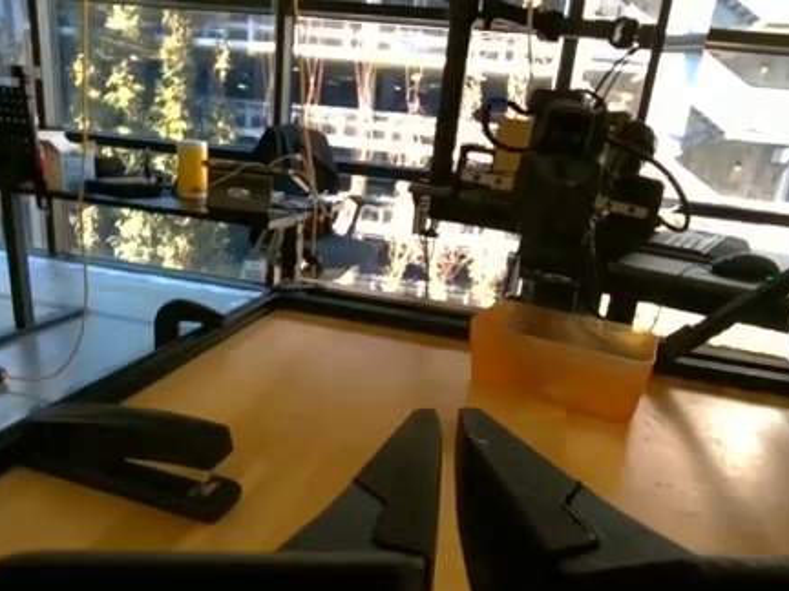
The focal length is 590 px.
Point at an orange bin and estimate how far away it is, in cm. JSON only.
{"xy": [567, 358], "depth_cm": 59.1}
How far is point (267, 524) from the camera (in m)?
0.377
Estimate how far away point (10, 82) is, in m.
2.026
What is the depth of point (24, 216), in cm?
273.2
